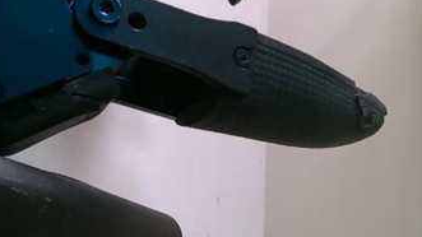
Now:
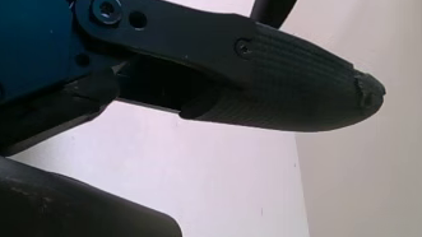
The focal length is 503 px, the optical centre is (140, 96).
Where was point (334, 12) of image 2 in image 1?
[328, 15]
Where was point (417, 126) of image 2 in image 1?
[388, 140]
